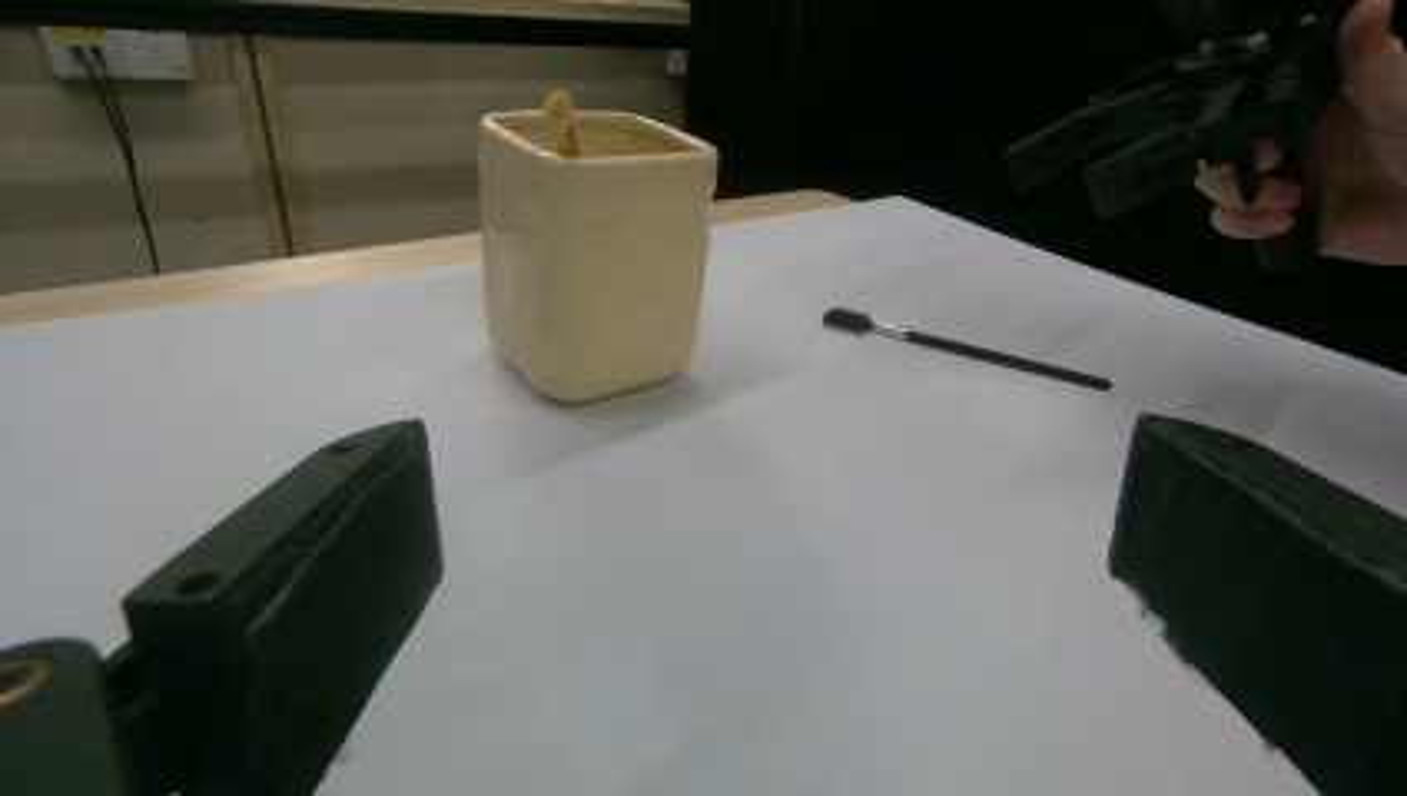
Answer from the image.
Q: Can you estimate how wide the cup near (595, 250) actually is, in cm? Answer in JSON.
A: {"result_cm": 10}
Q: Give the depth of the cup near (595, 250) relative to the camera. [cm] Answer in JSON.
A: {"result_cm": 28}
